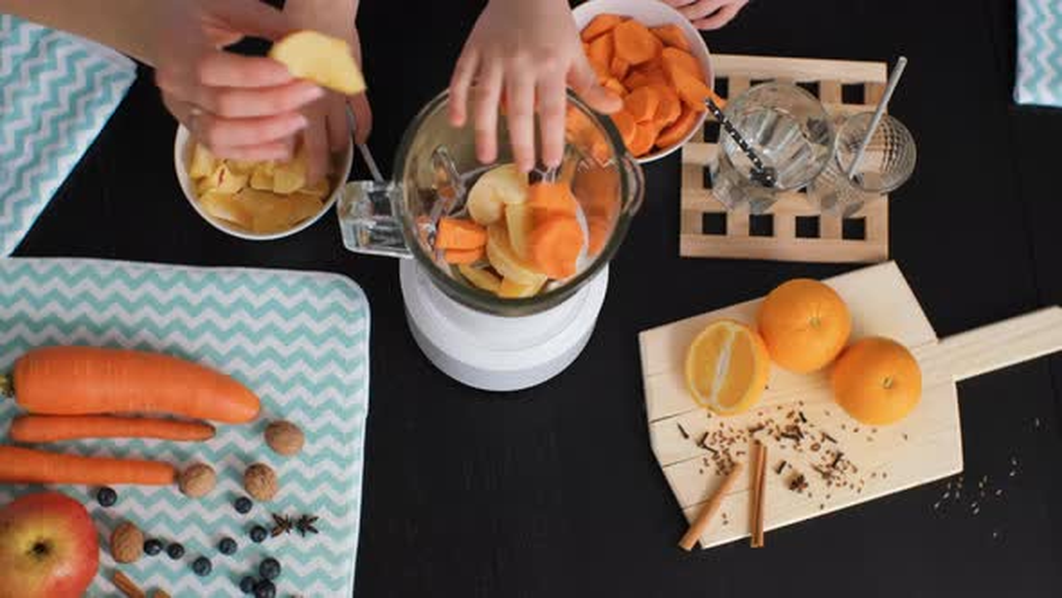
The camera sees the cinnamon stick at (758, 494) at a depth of 121 cm.
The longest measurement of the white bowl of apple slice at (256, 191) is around 13 cm.
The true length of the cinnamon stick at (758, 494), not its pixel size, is 8 cm.
